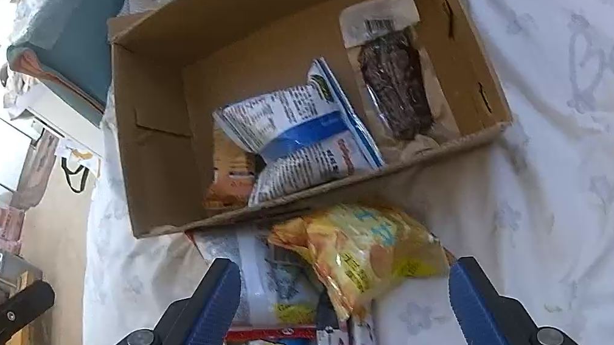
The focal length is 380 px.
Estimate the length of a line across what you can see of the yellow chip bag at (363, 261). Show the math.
Real size ≈ 6.2 cm
Edges: (337, 204), (380, 296)
Size in pixels = √((380 − 337)² + (296 − 204)²) = 102 px
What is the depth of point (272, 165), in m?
0.293
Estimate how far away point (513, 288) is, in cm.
21.4
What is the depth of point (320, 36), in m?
0.331
